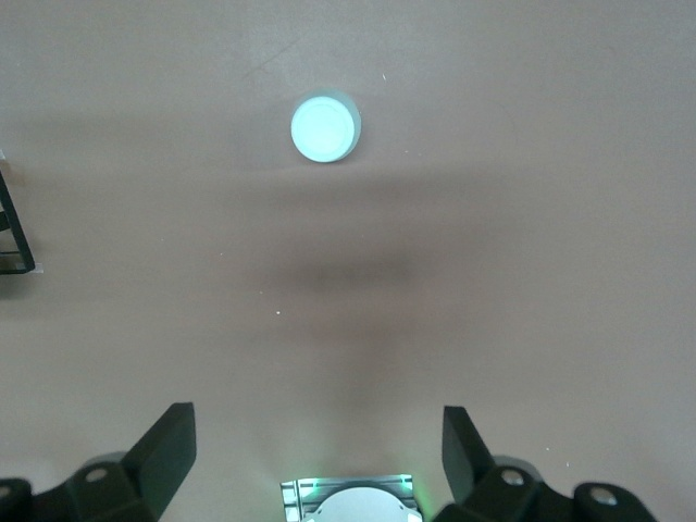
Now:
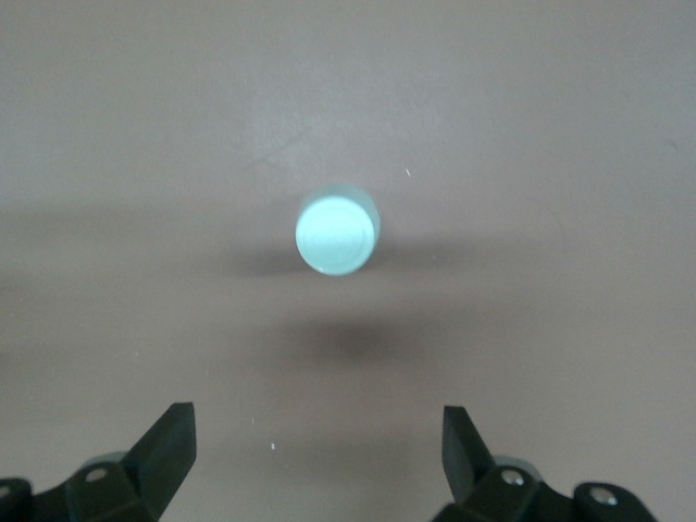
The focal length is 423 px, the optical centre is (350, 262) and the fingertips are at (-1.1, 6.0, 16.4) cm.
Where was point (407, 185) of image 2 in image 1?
[383, 88]
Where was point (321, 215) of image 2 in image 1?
[311, 112]
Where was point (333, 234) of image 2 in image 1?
[321, 128]
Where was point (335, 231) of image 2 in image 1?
[322, 126]
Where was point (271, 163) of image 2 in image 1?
[266, 70]
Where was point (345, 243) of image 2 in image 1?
[331, 135]
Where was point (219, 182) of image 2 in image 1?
[222, 88]
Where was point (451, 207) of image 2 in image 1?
[421, 107]
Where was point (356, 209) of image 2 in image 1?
[340, 107]
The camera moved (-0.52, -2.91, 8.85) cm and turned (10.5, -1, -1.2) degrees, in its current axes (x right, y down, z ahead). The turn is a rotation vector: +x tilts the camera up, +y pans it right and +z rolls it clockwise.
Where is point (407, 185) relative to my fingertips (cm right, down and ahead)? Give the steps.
In image 1: (383, 88)
Lens distortion: small
Corrected for the turn = (383, 88) rotated by (-10.5, 1, 1.2) degrees = (391, 174)
Disparity in x = 391 - 407 = -16 px
Pixels from centre = 391 - 350 = 41 px
Depth = (focal length · move right - pixels from centre · move ahead) / disparity = (423 · (-0.52) - 41 · 8.85) / (-16) = (-219.96 - 362.85) / (-16) = -582.81 / (-16) = 36.4 cm
Right of the camera = (x - centre x) · depth / focal length = (407 - 350) · 36.4 / 423 = 4.9 cm
Down from the camera = (y - centre y) · depth / focal length = (185 - 262) · 36.4 / 423 = -6.6 cm
From the fingertips = (right, down, depth) - fingertips = (4.9, -6.6, 36.4) - (-1.1, 6.0, 16.4) = (6.0, -12.6, 20.0) cm
Between the fingers? no
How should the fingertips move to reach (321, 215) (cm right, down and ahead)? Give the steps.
In image 1: (311, 112)
Lens distortion: small
Corrected for the turn = (311, 112) rotated by (-10.5, 1, 1.2) degrees = (322, 194)
Disparity in y = 194 - 215 = -21 px
Pixels from centre = 194 - 262 = -68 px
Depth = (focal length · move down - pixels from centre · move ahead) / disparity = (423 · (-2.91) - (-68) · 8.85) / (-21) = (-1230.93 - (-601.8)) / (-21) = -629.13 / (-21) = 30.0 cm
Right of the camera = (x - centre x) · depth / focal length = (321 - 350) · 30.0 / 423 = -2.1 cm
Down from the camera = (y - centre y) · depth / focal length = (215 - 262) · 30.0 / 423 = -3.3 cm
From the fingertips = (right, down, depth) - fingertips = (-2.1, -3.3, 30.0) - (-1.1, 6.0, 16.4) = (-1.0, -9.3, 13.6) cm
Between the fingers? no
